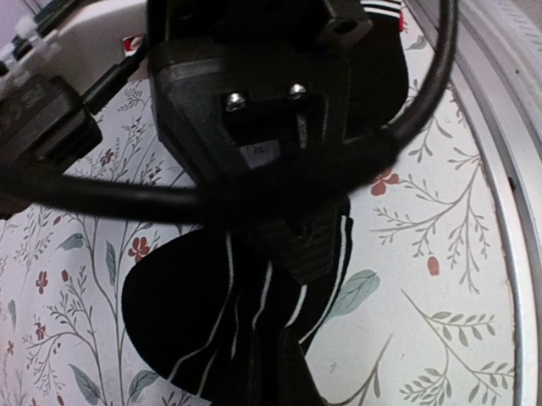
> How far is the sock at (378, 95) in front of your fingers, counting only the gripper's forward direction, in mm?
90
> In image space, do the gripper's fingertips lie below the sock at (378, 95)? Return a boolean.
True
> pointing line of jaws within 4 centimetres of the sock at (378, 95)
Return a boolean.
False
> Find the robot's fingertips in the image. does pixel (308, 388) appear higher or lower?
Lower
